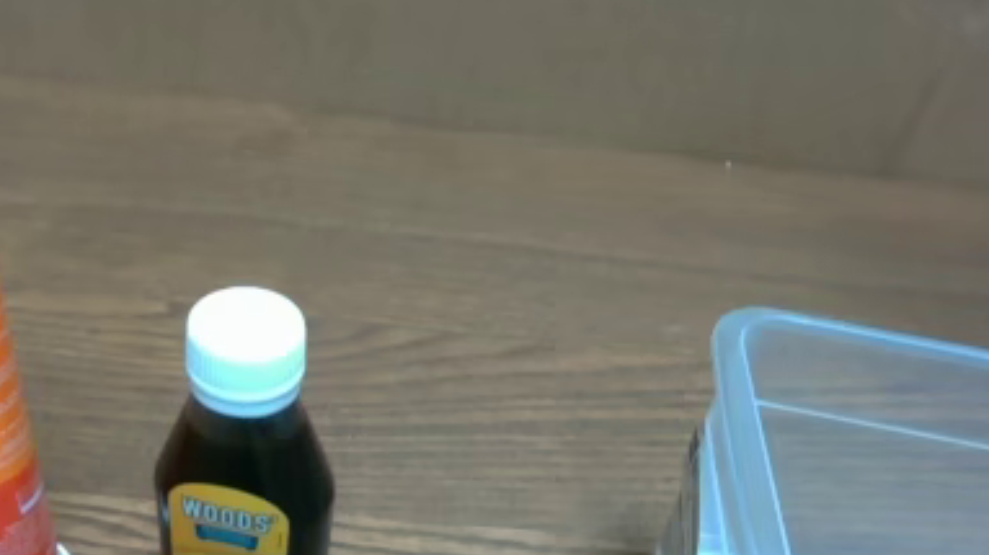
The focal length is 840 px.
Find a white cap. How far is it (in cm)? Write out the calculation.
Pixel: (244, 318)
Edges: (246, 287), (246, 416)
Size in the image = 416 - 287 = 129 px
True size ≈ 3.3 cm
Distance from the camera = focal length * true size / size in the image = 840 * 3.3 / 129 = 21.5 cm
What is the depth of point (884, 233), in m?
0.540
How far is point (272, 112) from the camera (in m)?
0.576
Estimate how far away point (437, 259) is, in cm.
45.4
